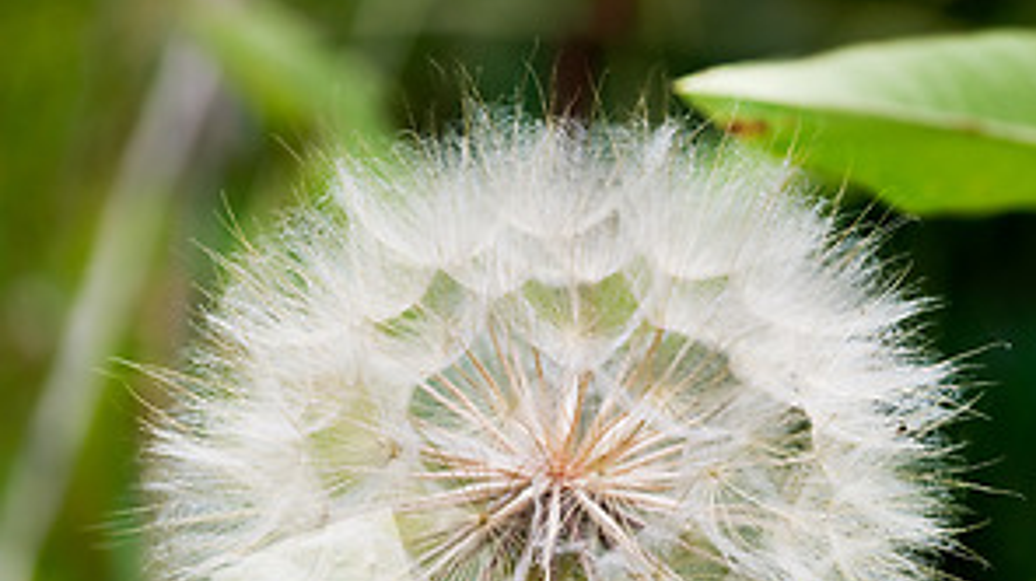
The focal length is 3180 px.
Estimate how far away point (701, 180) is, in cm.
35.4
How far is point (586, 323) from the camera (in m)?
0.350
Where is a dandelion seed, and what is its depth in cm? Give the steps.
Pixel: (565, 453)
Edge pixels: (166, 418), (943, 488)
Span in the image = sqrt((943 - 166)^2 + (488 - 418)^2) = 780 px
Real span ≈ 8.5 cm
Distance from the camera = focal length * real span / span in the image = 3180 * 8.5 / 780 = 34.7 cm
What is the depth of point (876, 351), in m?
0.345
